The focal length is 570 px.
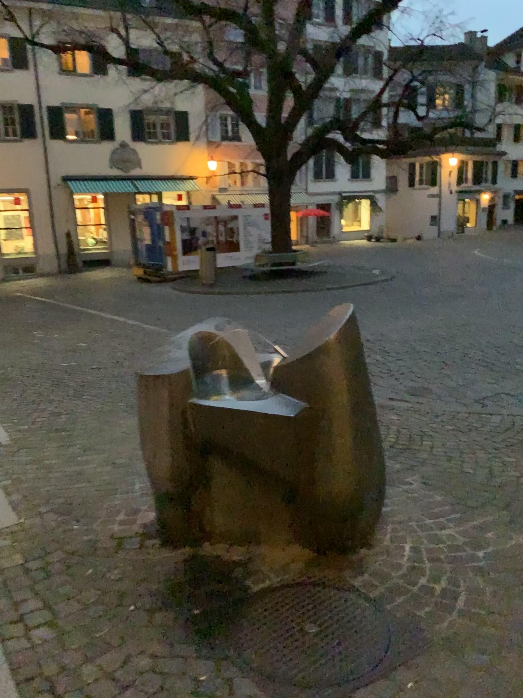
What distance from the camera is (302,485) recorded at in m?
2.61

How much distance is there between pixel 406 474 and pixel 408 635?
63.6 inches

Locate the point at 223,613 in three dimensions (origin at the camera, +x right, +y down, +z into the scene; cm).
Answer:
(-15, 111, 234)

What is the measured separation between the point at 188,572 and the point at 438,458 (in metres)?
2.13

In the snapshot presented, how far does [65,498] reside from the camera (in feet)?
11.1

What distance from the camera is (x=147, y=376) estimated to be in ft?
8.91

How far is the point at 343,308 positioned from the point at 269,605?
1.30 metres

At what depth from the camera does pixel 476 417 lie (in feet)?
16.1

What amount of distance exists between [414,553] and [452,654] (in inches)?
27.4

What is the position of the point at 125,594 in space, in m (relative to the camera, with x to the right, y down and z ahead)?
(-0.57, 1.07, 2.43)

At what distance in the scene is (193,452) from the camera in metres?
2.78

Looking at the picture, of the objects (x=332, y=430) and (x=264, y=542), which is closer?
(x=332, y=430)

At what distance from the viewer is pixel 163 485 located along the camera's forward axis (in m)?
2.80

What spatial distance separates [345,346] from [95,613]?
1522 millimetres

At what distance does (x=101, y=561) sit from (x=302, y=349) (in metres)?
1.37

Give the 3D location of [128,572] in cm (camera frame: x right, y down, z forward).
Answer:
(-60, 105, 260)

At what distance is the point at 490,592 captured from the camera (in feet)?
8.05

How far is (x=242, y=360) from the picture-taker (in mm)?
3127

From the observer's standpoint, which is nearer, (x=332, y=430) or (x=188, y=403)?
(x=332, y=430)

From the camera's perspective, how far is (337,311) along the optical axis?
8.45 feet
